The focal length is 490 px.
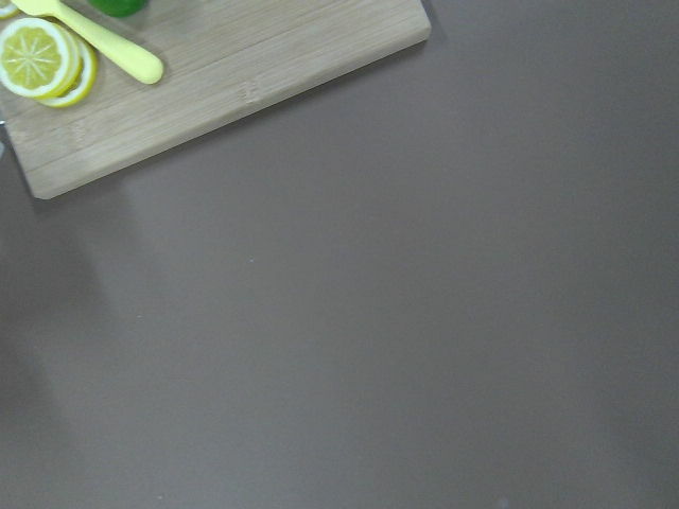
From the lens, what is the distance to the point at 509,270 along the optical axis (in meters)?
0.374

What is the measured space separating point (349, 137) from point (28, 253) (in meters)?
0.269

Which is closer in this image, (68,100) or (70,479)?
(68,100)

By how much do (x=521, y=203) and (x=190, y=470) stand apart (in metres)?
0.327

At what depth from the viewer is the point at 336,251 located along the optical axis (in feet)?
1.244

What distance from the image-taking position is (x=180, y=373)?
38.3cm

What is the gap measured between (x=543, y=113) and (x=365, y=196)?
0.487 ft

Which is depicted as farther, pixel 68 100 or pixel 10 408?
pixel 10 408

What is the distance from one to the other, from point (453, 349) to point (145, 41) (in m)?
0.328

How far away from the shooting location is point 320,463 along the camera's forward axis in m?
0.379

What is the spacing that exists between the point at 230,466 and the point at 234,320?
0.112 m

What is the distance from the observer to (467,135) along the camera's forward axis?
37.6cm

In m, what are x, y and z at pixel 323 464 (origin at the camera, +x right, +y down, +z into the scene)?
(-0.013, 0.160, 0.379)

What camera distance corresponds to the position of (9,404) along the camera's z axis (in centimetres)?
38.8

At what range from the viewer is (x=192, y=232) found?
0.383m

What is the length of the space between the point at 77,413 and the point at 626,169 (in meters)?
0.462

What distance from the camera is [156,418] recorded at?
384 millimetres

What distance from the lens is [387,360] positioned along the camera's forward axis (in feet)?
1.238

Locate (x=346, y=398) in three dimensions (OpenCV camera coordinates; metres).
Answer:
(0.005, 0.108, 0.378)

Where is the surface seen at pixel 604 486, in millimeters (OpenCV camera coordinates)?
(200, 173, 371)
